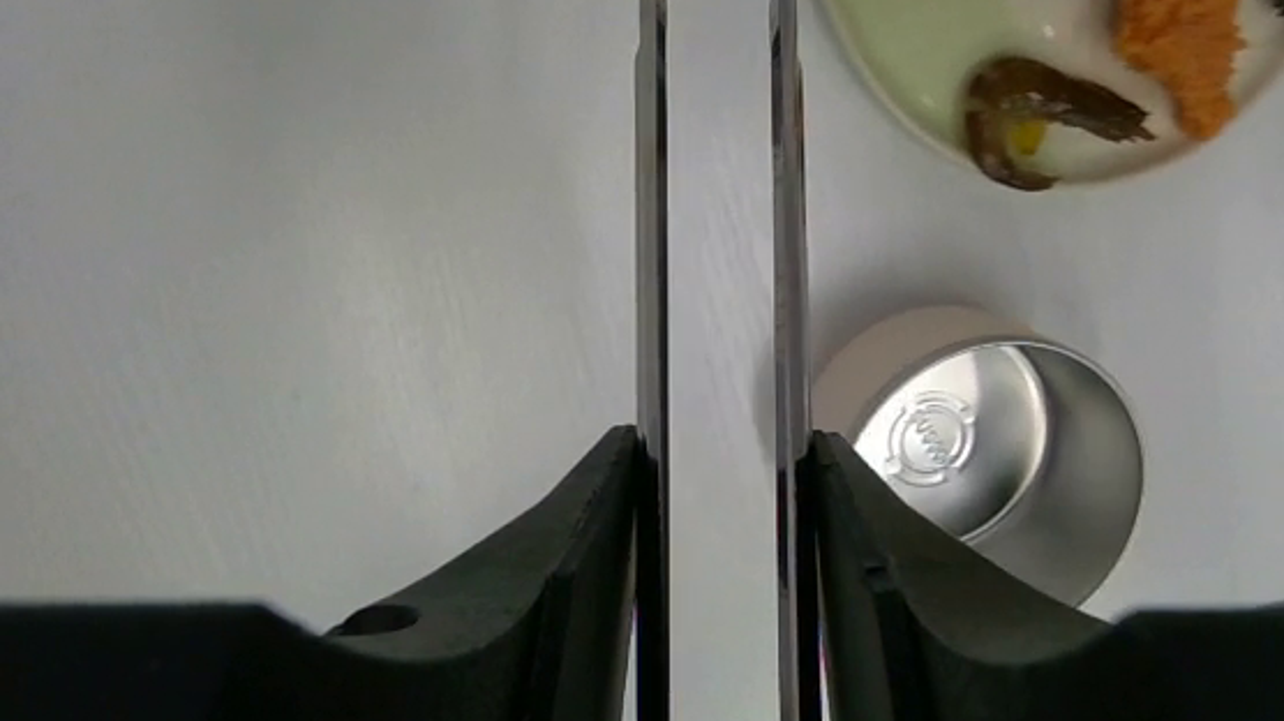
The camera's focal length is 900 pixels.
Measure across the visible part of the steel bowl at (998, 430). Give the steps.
Real span: about 11.9 cm
Opposite edges: (855, 339), (1135, 522)
Apparent span = sqrt((1135 - 855)^2 + (522 - 339)^2) = 334 px
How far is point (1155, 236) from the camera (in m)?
0.363
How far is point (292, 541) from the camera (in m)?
0.331
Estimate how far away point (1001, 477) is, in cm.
36.9
